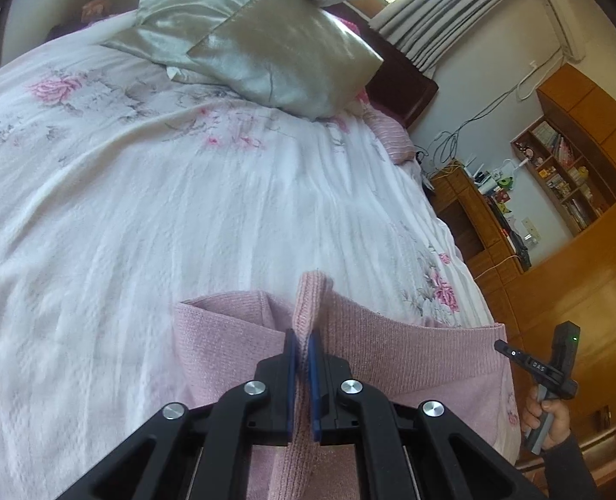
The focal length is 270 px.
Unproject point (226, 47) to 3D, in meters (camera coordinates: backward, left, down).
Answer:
(-0.444, 0.177, -0.464)

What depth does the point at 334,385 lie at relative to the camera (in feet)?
0.258

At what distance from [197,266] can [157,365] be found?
0.105 m

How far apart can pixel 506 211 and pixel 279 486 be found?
2.804m

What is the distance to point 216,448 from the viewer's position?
0.047 m

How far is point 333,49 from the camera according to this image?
1.857 feet

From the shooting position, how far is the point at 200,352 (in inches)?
6.35

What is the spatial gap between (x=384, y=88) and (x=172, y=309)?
67.80 inches

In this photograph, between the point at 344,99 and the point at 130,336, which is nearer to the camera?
the point at 130,336

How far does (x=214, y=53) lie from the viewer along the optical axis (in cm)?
43.9

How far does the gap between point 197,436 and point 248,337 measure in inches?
5.05

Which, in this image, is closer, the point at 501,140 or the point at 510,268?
the point at 510,268

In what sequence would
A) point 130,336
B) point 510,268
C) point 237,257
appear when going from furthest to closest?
point 510,268 > point 237,257 > point 130,336

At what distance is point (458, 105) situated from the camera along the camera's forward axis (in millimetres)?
1600

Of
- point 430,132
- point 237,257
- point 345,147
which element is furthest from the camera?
point 430,132

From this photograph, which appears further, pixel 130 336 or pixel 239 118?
pixel 239 118

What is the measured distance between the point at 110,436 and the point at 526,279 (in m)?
2.053

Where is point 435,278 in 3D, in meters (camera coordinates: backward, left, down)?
(-0.550, -0.290, 0.062)

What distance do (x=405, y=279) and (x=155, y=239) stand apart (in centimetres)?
40.7

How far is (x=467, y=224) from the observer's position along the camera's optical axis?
1.921 meters

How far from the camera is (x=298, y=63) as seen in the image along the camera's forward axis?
1.768 feet

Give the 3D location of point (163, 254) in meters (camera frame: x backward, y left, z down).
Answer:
(-0.225, 0.138, 0.002)

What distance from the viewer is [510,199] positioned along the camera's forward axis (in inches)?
79.54
